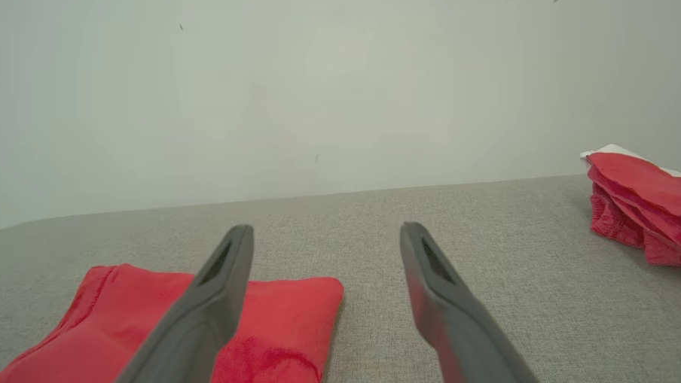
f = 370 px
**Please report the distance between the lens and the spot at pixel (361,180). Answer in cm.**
68.1 centimetres

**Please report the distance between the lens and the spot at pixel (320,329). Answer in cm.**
23.4 centimetres

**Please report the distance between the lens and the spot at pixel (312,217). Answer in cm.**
42.9 centimetres

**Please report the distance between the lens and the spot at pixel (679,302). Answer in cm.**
23.9 centimetres

